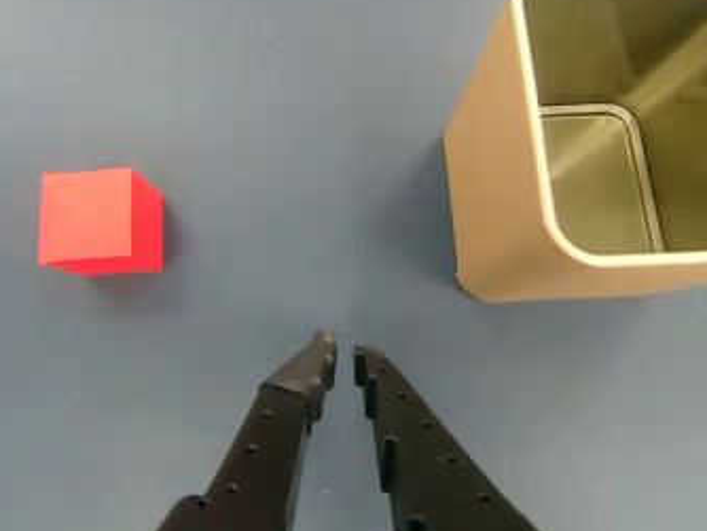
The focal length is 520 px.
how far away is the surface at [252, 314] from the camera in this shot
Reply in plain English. The image puts the surface at [252, 314] at a depth of 18.8 cm.
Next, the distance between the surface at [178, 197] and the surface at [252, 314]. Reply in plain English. The surface at [178, 197] and the surface at [252, 314] sit about 5.2 cm from each other.
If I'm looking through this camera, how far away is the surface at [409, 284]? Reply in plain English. The surface at [409, 284] has a depth from the camera of 19.2 cm.
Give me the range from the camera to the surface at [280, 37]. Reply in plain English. The surface at [280, 37] appears at a camera distance of 20.5 cm.
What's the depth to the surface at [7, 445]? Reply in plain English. From the viewpoint of this photo, the surface at [7, 445] is 17.8 cm away.
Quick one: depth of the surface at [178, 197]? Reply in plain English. The image puts the surface at [178, 197] at a depth of 19.2 cm.
